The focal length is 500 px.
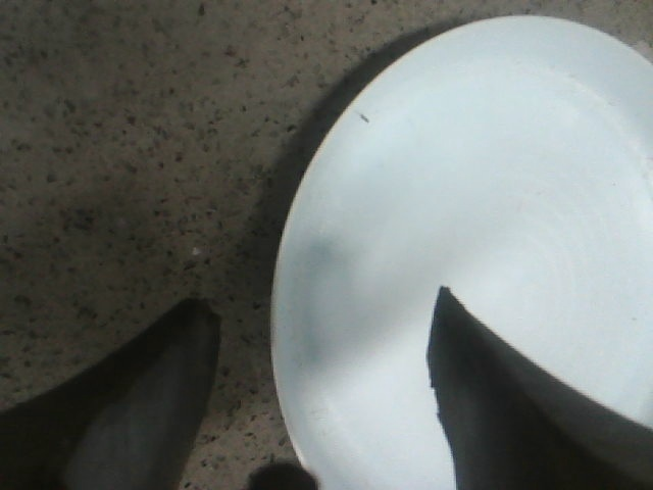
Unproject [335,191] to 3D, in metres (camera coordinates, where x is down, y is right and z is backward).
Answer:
(-0.010, 0.002, -0.154)

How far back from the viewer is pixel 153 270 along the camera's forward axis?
0.468 feet

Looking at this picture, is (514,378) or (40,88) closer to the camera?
(514,378)

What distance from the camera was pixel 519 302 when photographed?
0.182m

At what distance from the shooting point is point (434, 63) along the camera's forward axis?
0.152 meters

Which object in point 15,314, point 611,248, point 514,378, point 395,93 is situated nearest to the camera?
point 514,378

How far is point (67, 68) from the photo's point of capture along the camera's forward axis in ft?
0.443

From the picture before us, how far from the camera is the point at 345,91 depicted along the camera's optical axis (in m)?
0.161

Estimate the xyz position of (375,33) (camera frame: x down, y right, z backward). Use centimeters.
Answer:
(-6.2, 1.6, -16.5)

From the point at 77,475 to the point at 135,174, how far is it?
0.090 m

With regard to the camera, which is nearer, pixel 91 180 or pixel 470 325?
pixel 470 325

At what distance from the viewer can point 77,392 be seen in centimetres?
7.7

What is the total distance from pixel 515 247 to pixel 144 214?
126 millimetres

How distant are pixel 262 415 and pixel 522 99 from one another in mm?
138

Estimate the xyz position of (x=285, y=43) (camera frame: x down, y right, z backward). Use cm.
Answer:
(-5.5, -1.3, -15.5)

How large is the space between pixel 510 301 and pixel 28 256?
15.4cm

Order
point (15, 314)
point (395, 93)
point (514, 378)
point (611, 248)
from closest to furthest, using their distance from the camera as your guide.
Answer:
point (514, 378), point (15, 314), point (395, 93), point (611, 248)

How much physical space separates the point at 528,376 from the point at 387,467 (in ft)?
0.325

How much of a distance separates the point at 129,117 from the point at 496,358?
0.113m

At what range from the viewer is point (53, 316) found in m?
0.135

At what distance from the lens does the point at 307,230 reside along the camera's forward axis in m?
0.146

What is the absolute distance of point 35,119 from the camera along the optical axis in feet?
0.436
